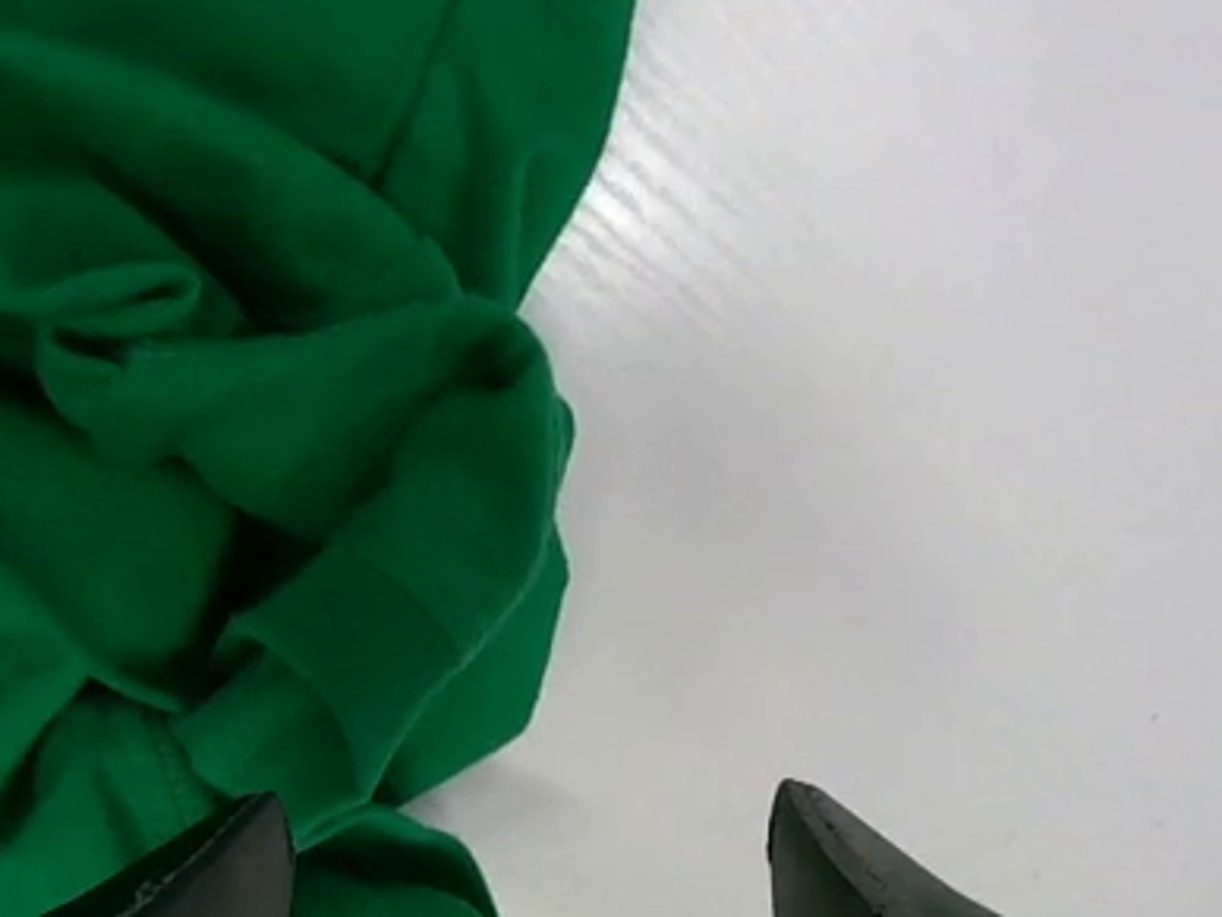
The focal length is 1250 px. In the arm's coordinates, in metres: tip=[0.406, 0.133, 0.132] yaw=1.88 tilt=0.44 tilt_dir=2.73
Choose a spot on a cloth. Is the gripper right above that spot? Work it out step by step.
Cloth: at (67, 417)
Where the gripper would land: (461, 657)
Offset right in the image ≈ -0.046 m
Offset up in the image ≈ 0.037 m
Image right, in the arm's axes = (cos(yaw), sin(yaw)) = (cos(1.88), sin(1.88)) = (-0.304, 0.953)
Image up, in the arm's axes = (-sin(yaw), cos(yaw)) = (-0.953, -0.304)
Move = offset right × image right + offset up × image up = -0.046 × (-0.304, 0.953) + 0.037 × (-0.953, -0.304) = (-0.021, -0.055) m
Target = tip + move = (0.406, 0.133) + (-0.021, -0.055) = (0.385, 0.078) m
Distance to move = √((-0.021)² + (-0.055)²) = 0.059 m
Lined up (within 0.02 m)? 0.059 ≥ 0.02, so no
